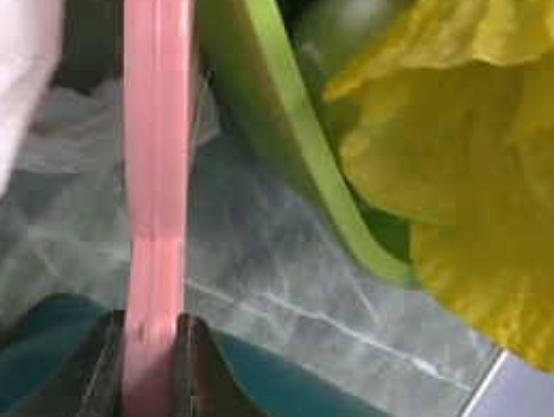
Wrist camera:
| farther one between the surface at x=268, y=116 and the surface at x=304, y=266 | The surface at x=304, y=266 |
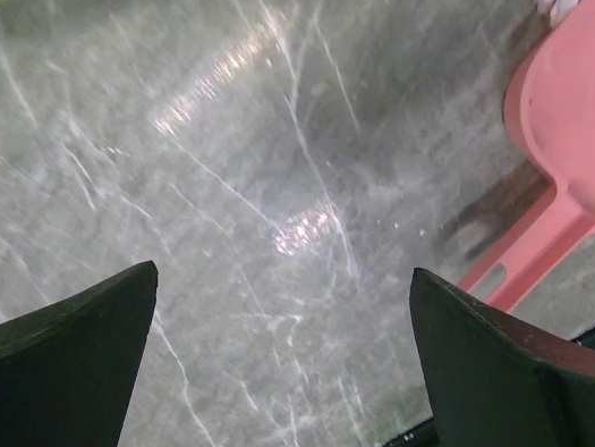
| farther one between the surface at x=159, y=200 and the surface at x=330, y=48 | The surface at x=159, y=200 |
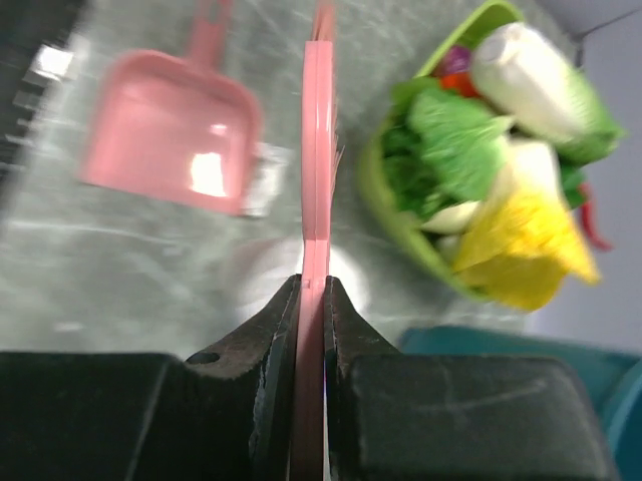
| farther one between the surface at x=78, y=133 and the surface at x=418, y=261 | The surface at x=418, y=261 |
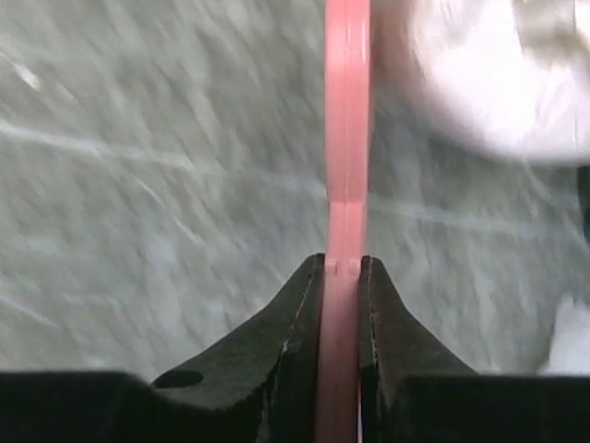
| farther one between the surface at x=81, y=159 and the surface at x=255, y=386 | The surface at x=81, y=159 |
